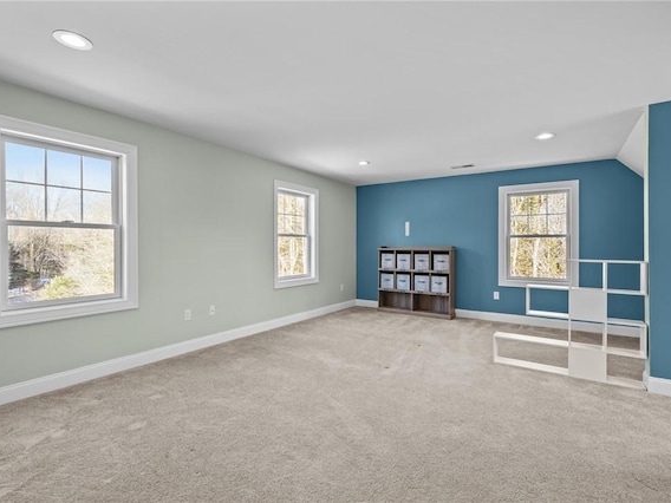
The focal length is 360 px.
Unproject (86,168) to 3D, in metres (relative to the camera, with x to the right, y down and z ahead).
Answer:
(-2.24, -0.75, 3.29)

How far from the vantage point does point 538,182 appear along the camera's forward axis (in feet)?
17.0

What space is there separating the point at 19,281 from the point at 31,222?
472mm

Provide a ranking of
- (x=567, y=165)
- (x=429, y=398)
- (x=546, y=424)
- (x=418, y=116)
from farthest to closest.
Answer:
(x=567, y=165), (x=418, y=116), (x=429, y=398), (x=546, y=424)

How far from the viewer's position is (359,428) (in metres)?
2.30

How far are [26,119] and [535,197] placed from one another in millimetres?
5915

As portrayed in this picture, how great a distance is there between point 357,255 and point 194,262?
3584 millimetres

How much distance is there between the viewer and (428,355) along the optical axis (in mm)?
3788

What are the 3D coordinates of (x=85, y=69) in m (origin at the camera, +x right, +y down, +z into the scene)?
(-1.70, -1.25, 2.50)

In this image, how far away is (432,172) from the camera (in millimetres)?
5771

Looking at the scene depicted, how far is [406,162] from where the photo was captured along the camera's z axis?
5.05m

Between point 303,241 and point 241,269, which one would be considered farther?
point 303,241

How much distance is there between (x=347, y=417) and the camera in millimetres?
2447

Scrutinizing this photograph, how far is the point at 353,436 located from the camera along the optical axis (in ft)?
7.22

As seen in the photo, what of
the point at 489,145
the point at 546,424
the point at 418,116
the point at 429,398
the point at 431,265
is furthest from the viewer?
the point at 431,265

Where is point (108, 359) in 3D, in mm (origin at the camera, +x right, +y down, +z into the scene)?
(-2064, 985, 3315)

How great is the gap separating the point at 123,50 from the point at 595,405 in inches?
160

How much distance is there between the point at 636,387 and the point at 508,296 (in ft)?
8.48

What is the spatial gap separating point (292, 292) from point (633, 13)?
4.68 m

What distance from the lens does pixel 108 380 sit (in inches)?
124

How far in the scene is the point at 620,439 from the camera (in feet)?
6.96

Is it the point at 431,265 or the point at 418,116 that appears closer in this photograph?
the point at 418,116

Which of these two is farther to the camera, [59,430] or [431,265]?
[431,265]
